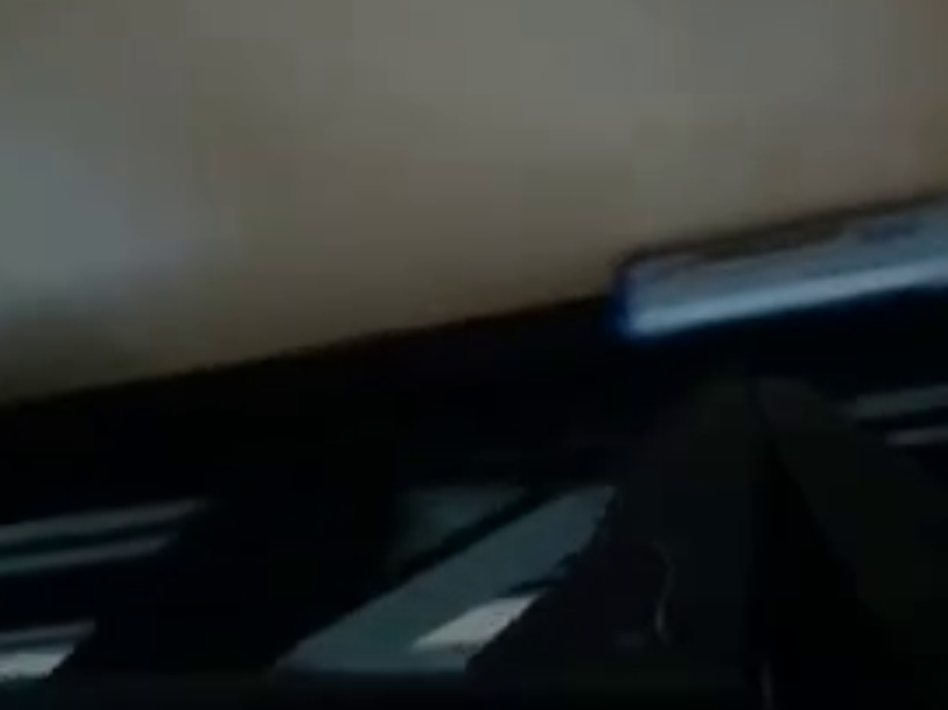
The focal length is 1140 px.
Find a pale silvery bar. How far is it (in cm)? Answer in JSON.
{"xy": [792, 271], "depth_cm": 13.2}
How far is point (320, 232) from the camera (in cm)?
13.2
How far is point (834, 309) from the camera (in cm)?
13.5
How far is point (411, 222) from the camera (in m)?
0.13
